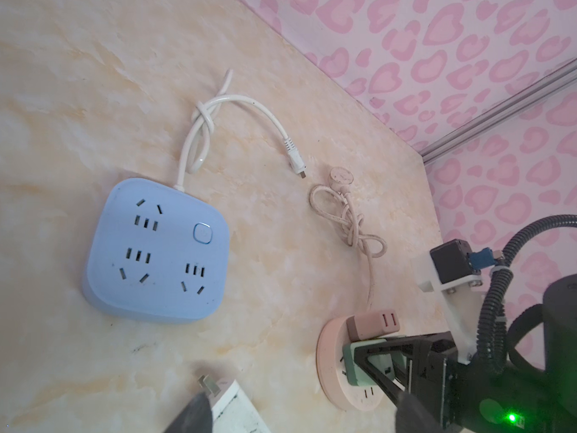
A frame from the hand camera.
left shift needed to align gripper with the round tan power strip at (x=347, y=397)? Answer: No.
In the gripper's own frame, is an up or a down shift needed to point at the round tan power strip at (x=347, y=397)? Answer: Down.
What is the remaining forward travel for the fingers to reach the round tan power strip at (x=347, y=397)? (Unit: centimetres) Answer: 14.2 centimetres.
